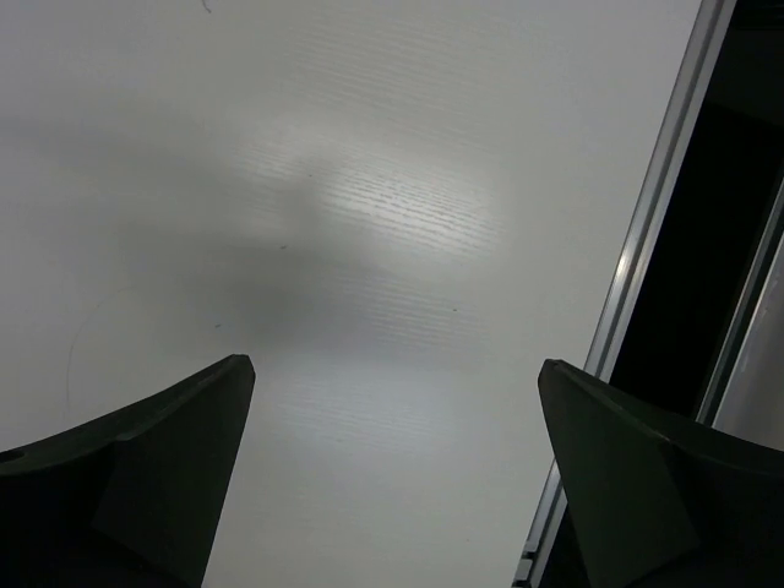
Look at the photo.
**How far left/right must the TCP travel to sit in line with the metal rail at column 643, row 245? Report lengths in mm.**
right: 187 mm

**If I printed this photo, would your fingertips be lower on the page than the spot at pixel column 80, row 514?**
no

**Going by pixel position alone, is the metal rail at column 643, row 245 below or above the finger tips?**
above

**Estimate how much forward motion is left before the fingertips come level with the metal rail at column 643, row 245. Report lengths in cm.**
18 cm

